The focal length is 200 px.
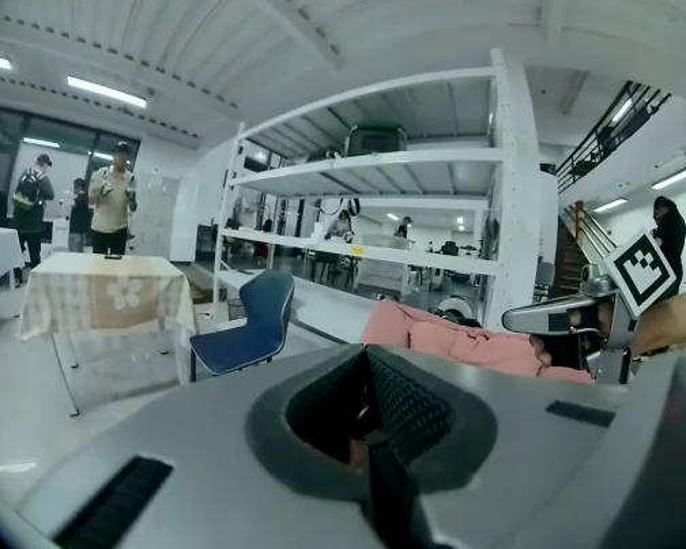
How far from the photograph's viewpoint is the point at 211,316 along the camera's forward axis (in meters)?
2.135

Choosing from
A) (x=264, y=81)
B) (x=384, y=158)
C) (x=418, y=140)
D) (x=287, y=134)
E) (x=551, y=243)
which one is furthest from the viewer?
(x=551, y=243)

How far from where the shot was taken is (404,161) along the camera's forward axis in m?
0.740

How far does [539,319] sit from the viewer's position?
0.494 ft

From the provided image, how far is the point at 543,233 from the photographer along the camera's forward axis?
2.172m

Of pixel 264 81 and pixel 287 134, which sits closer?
pixel 287 134

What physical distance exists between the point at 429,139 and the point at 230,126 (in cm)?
339.7

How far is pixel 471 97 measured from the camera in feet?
2.241

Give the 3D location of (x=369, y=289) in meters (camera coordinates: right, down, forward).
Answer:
(0.238, 0.139, 1.855)

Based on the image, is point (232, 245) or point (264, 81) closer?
point (264, 81)

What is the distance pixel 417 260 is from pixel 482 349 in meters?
0.392

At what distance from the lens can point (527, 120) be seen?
28.19 inches

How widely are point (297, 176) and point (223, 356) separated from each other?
1097mm

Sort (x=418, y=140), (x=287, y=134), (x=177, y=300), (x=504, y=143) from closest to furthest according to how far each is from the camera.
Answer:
(x=504, y=143) → (x=177, y=300) → (x=418, y=140) → (x=287, y=134)

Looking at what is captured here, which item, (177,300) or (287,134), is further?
(287,134)

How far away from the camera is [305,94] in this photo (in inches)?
80.65

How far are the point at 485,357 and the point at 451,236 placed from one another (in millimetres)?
6170

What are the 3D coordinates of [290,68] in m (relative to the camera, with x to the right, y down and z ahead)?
(-0.643, -2.215, 1.572)

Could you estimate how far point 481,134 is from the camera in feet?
3.200

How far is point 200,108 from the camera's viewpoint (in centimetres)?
204.9

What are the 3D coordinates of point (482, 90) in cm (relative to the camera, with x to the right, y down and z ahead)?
(66.1, -86.3, 60.9)

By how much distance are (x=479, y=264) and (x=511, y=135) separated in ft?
1.666

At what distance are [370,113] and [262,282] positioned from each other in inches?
48.58
